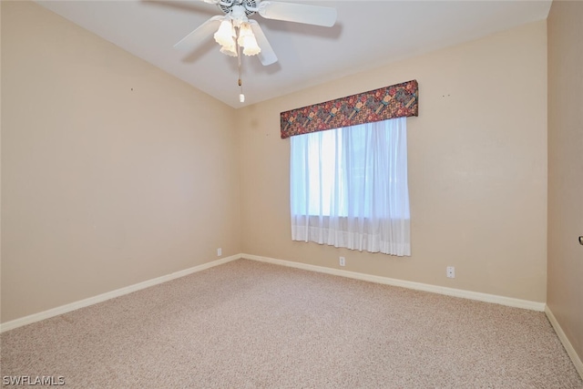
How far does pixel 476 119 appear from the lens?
2375 millimetres

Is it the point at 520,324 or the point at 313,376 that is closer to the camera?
the point at 313,376

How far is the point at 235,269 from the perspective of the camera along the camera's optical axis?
12.0 feet

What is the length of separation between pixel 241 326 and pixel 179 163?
229 cm

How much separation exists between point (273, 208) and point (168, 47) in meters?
2.37

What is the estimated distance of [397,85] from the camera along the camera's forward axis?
106 inches

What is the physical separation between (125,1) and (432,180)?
3345 millimetres

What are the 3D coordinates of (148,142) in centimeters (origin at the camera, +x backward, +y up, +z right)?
(-310, 63, -174)

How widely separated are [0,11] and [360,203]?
3.70m

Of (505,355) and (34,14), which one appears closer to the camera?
(505,355)

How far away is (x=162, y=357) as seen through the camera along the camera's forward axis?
169 cm

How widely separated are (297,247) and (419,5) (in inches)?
116

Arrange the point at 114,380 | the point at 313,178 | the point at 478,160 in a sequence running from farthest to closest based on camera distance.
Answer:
1. the point at 313,178
2. the point at 478,160
3. the point at 114,380

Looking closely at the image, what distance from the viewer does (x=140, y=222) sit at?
3008 mm

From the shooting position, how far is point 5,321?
2.09 m

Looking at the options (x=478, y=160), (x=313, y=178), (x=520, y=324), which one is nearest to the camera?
(x=520, y=324)

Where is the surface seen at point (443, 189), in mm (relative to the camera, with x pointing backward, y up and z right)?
(-2555, 46, 1522)

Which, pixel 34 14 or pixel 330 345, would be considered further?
pixel 34 14

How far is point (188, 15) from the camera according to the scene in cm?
238

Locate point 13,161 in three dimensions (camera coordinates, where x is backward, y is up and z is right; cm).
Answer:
(-215, 28, -235)

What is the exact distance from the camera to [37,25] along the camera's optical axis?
2307 millimetres

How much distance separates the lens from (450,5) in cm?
205

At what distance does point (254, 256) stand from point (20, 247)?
2651mm
